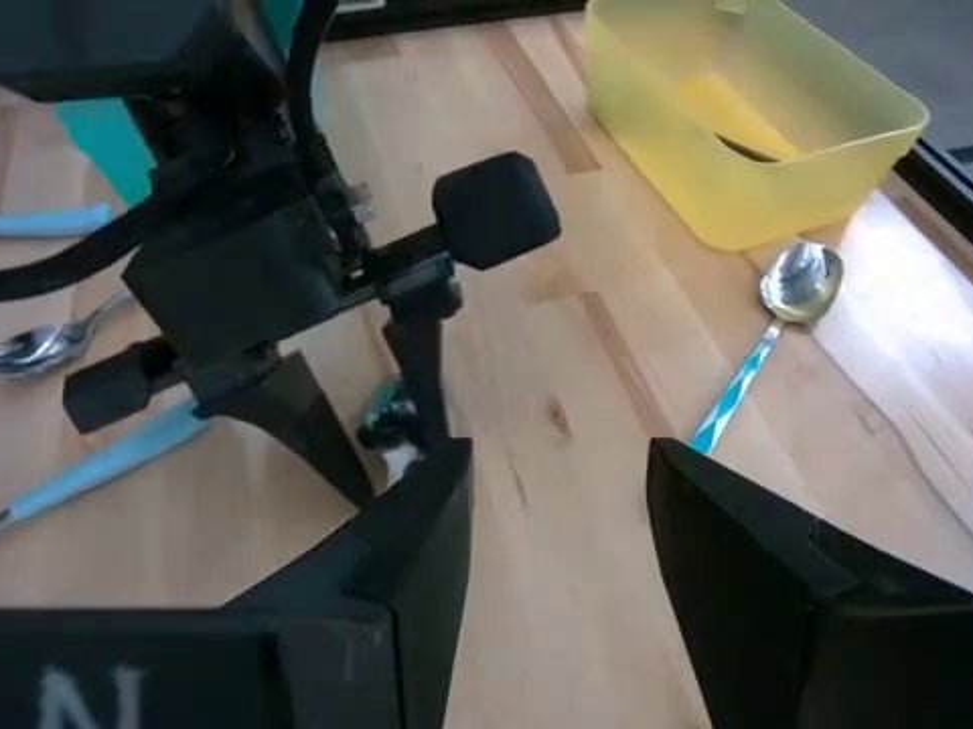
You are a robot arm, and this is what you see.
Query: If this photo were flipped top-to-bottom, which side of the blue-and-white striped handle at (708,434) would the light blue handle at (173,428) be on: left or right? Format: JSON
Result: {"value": "left"}
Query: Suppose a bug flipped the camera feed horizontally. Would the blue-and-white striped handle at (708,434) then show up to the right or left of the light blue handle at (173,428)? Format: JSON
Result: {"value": "left"}
